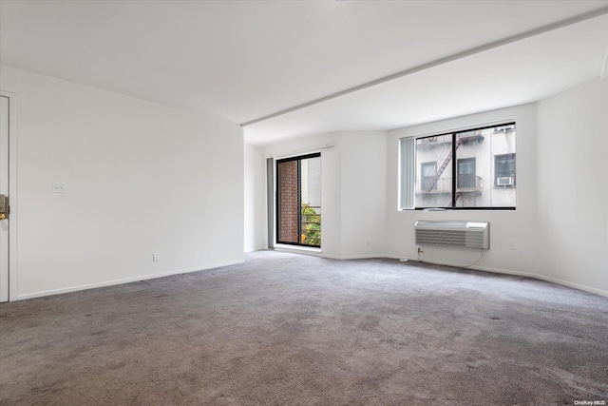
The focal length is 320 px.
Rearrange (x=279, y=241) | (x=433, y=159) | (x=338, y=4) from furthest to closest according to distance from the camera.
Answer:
(x=279, y=241) > (x=433, y=159) > (x=338, y=4)

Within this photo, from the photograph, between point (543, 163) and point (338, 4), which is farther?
point (543, 163)

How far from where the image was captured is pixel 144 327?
2.71m

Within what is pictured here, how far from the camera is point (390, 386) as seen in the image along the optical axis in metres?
1.80

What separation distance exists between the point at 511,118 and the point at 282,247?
506 cm

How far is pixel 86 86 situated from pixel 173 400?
4.01m

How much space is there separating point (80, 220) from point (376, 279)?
392 cm

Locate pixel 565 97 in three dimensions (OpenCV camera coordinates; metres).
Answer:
(3.45, -1.39, 4.22)

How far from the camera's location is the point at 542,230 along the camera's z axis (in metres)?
4.62

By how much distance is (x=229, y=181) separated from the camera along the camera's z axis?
565 cm

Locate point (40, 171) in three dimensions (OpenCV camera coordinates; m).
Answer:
(-3.03, -0.36, 3.68)

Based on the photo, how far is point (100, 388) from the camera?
179cm

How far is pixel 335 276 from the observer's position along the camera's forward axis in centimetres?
473

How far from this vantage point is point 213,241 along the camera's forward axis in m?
5.39

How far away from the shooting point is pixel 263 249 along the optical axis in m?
7.67

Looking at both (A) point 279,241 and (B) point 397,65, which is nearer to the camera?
(B) point 397,65

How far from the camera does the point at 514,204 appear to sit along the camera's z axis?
5027 mm

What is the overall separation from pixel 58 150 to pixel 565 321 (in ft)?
18.3

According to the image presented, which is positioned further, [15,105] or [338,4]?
[15,105]

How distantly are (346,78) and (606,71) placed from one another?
2838mm

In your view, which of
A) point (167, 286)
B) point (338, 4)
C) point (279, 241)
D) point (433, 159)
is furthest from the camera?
point (279, 241)

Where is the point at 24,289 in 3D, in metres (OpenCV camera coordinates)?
(-3.10, 0.96, 3.55)

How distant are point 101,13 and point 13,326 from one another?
2.72 metres
